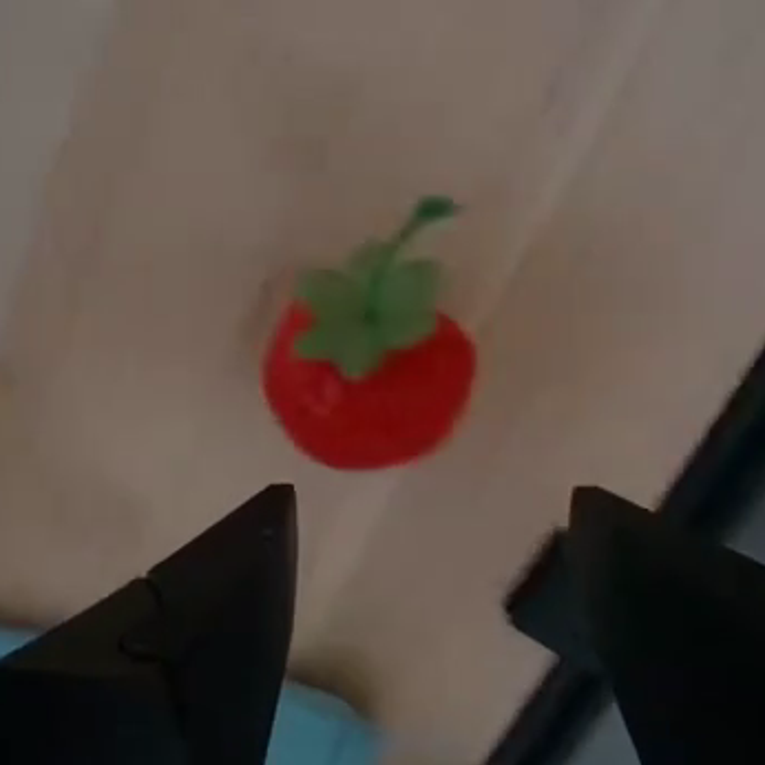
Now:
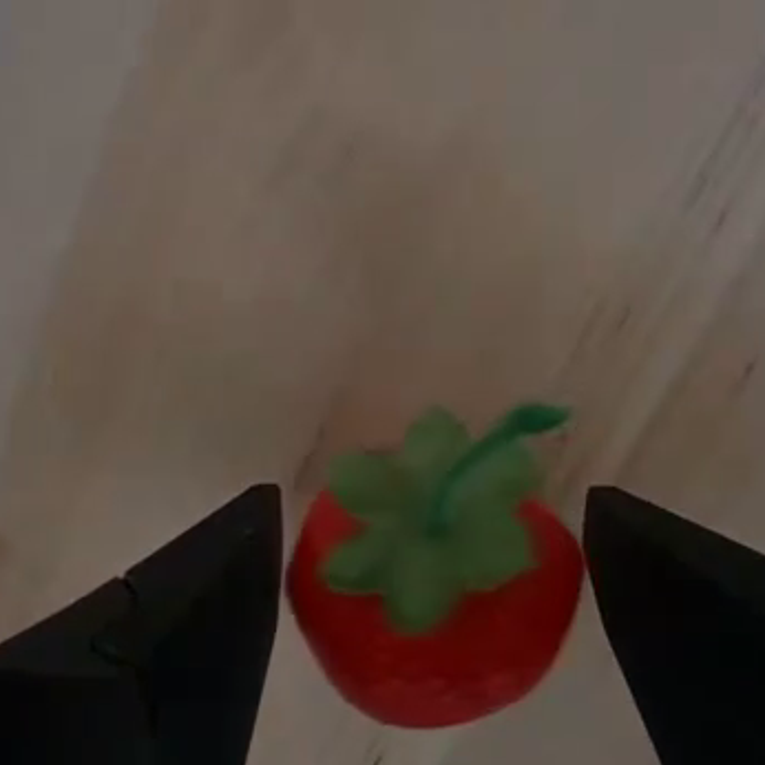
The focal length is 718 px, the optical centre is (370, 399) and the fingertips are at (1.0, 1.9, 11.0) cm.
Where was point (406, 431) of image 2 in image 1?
[339, 264]
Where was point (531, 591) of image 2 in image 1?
[438, 360]
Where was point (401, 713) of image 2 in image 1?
[341, 453]
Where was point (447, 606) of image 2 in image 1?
[377, 361]
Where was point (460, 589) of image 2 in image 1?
[387, 349]
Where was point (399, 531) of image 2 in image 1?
[343, 318]
